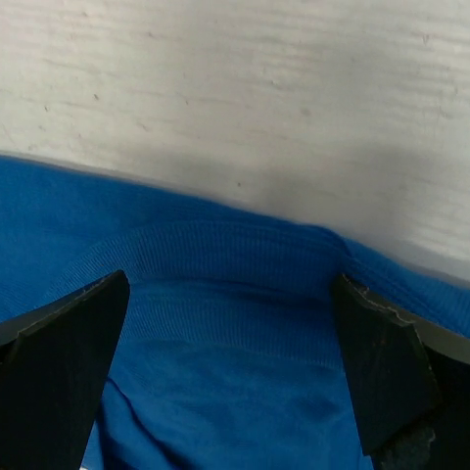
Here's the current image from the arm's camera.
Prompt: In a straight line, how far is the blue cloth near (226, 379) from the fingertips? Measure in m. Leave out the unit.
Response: 0.06

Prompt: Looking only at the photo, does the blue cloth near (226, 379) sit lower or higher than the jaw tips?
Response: lower

